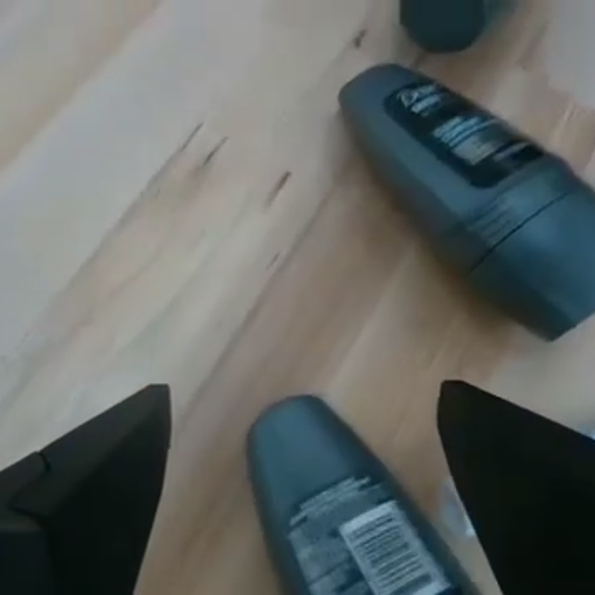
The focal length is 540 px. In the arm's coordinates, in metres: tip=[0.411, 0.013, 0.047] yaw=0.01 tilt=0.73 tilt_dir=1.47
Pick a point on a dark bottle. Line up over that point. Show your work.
Dark bottle: at (351, 513)
Going straight down, the gripper lands at: (284, 427)
Error right in the picture ≈ 0.014 m
Error up in the picture ≈ -0.023 m
Picture right, in the arm's axes = (cos(yaw), sin(yaw)) = (cos(0.01), sin(0.01)) = (1.000, 0.010)
Picture up, in the arm's axes = (-sin(yaw), cos(yaw)) = (-0.010, 1.000)
Move = error right × picture right + error up × picture up = 0.014 × (1.000, 0.010) + (-0.023) × (-0.010, 1.000) = (0.014, -0.023) m
Target = tip + move = (0.411, 0.013) + (0.014, -0.023) = (0.425, -0.010) m
Length of the move = √(0.014² + (-0.023)²) = 0.027 m
Lined up to begin with (within 0.02 m)? 0.027 ≥ 0.02, so no
